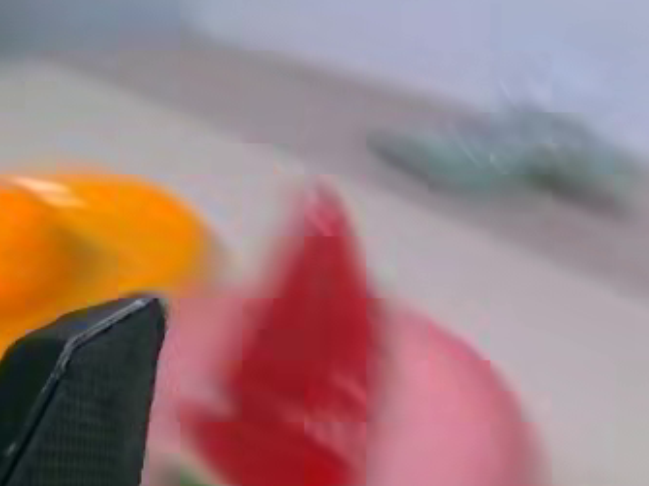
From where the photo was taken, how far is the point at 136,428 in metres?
0.089

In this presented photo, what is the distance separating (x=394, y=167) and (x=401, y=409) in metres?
0.273

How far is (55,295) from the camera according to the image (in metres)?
0.376

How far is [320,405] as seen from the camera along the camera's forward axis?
27.8 cm

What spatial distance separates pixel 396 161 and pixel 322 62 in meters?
0.279

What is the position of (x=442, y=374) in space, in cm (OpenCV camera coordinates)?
(5.0, 5.5, 31.7)

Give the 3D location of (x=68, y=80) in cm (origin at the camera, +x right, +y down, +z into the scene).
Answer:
(-25.3, -16.1, 77.4)

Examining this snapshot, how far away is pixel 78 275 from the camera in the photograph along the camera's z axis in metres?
0.394

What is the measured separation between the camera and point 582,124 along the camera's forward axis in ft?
1.984

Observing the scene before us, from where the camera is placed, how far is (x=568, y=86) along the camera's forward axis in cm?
60.3

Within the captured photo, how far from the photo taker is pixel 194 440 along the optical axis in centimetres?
27.7

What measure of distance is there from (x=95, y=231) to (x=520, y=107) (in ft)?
1.184

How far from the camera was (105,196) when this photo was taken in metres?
0.458

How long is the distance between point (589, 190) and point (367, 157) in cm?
15.9

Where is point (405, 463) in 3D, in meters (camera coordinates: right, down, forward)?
(0.030, 0.081, 0.277)

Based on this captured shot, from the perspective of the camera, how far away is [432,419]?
29.7 centimetres
